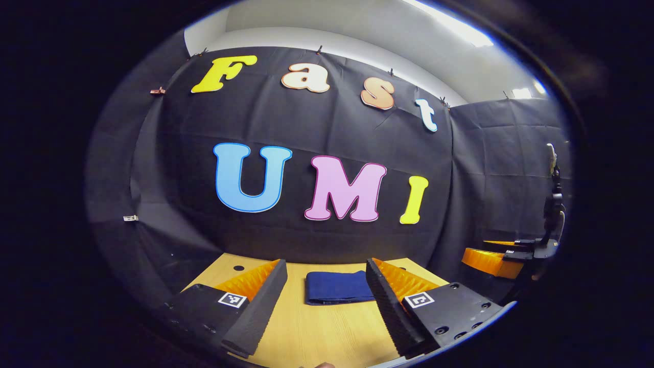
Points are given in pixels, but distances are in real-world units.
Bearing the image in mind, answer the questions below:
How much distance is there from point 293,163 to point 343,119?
34.6 cm

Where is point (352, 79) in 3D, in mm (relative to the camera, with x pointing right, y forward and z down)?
(152, 747, -702)

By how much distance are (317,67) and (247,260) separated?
4.193ft

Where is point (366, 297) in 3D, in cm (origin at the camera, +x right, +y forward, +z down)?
(15.6, 49.3, 49.7)

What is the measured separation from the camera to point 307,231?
748 mm

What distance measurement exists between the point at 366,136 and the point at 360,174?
22.3cm

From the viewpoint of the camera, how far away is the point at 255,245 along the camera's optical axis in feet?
2.35

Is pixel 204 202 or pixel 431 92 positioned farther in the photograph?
pixel 431 92

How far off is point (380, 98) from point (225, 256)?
4.384ft

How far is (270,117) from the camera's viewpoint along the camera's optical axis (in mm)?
648

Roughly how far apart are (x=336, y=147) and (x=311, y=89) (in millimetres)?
380

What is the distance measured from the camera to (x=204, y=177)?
0.60 meters

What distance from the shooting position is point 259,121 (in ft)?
2.08

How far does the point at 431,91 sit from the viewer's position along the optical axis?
91.0 cm

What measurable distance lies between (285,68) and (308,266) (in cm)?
124.2

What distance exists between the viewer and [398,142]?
80.2cm

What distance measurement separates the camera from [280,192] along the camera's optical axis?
2.260ft

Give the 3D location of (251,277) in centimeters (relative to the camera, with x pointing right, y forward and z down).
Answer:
(-5.8, 9.7, 7.9)

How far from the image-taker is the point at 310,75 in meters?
0.69
